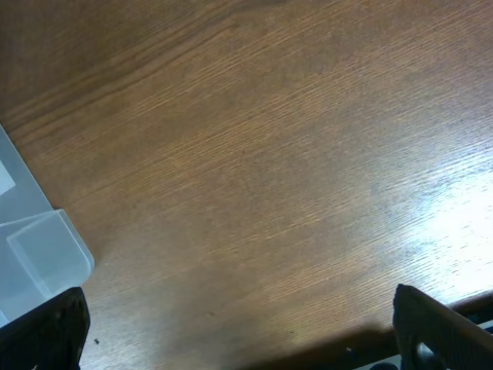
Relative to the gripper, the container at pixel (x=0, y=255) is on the left.
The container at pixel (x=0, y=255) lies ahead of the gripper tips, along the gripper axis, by 21.1 cm.
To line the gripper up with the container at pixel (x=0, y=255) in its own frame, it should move 24.6 cm left and 14.1 cm down.
